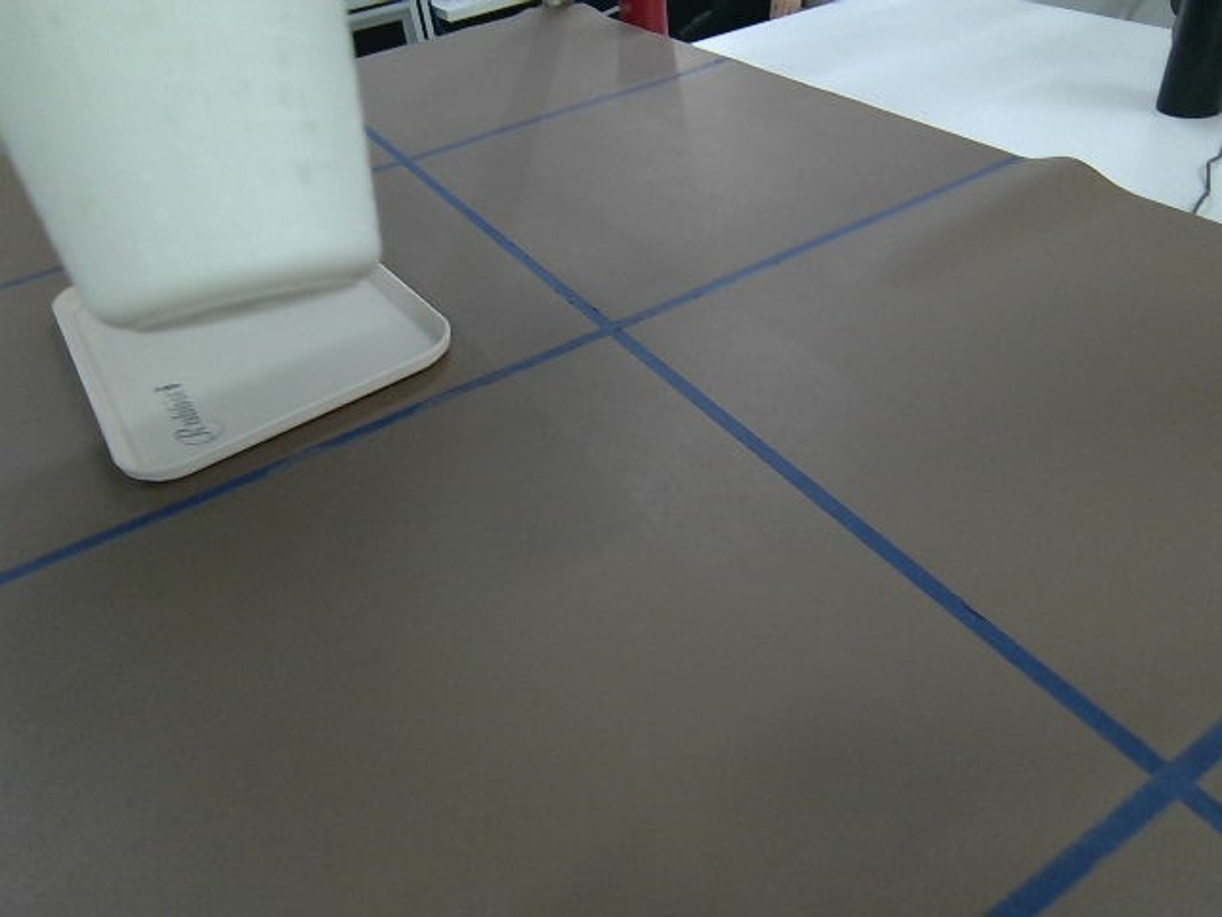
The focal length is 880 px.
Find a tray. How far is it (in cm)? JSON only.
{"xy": [308, 365], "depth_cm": 59.9}
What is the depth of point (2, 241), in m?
0.832
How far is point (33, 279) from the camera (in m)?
0.760
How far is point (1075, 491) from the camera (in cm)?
43.4
